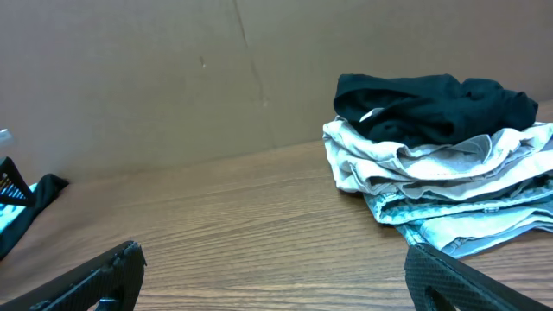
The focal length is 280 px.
- How far left/right must the TCP travel to sit in line with the black garment seen at (441, 111)?
A: right 179 mm
B: left 179 mm
- A: right 179 mm
- How far forward along the gripper's pointing direction does the black garment seen at (441, 111) sit relative to the gripper's fingertips?
A: 708 mm
B: 1264 mm
C: 222 mm
D: 397 mm
- C: 222 mm
- How far does the cloth seen at (461, 233) sit from the gripper fingertips?
A: 264 mm
B: 60 mm
C: 126 mm
D: 552 mm
- A: 264 mm
